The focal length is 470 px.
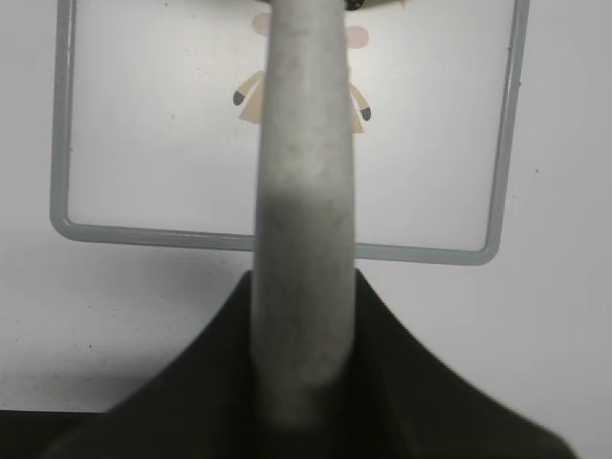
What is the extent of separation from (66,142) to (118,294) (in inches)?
3.06

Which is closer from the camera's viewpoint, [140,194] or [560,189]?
[140,194]

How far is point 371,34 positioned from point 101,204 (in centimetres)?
15.5

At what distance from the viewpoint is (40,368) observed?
0.776ft

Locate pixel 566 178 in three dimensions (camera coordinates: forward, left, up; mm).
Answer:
(255, -139, 18)

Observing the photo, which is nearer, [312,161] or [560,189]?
[312,161]

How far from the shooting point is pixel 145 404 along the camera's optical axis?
0.067 meters

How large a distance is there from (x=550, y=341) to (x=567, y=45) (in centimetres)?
16.0

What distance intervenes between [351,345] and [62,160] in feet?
0.626

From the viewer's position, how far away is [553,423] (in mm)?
270

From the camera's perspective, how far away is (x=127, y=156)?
0.226 meters

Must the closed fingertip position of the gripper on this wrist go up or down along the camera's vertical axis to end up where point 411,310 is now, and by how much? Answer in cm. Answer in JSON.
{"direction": "down", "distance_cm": 2.8}

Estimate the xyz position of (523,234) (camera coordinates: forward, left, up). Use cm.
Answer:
(25.6, -11.7, -1.3)

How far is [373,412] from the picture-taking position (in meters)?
0.073

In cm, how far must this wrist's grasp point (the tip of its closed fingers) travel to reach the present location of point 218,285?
13.0

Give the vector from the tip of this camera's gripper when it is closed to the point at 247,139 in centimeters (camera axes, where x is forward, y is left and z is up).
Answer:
(11.0, 2.9, 6.1)

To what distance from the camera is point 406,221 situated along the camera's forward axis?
24.4cm

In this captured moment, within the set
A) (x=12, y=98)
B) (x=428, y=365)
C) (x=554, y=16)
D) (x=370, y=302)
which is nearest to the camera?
(x=428, y=365)

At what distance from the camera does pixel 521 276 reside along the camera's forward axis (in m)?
0.259

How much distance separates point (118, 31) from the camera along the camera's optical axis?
0.723ft

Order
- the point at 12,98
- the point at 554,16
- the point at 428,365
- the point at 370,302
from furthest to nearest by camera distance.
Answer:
the point at 554,16 → the point at 12,98 → the point at 370,302 → the point at 428,365

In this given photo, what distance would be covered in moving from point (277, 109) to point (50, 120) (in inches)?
7.31

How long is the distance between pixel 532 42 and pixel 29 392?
1.020 feet

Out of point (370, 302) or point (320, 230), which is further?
point (370, 302)

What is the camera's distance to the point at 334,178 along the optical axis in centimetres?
8.1

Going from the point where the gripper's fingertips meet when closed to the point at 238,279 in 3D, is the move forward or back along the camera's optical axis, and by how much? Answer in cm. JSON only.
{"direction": "forward", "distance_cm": 12.2}

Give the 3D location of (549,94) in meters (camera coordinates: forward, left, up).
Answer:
(0.249, -0.127, 0.062)
